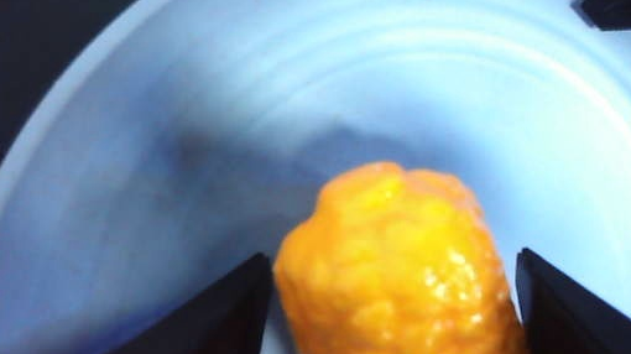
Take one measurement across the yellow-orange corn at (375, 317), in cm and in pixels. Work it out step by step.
Actual span ≈ 4.4 cm
Edges: (294, 341), (507, 280)
Span in pixels = √((507 − 294)² + (341 − 280)²) = 222 px
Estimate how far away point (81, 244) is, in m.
0.110
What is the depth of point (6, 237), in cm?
9.8
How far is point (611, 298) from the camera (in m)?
0.152
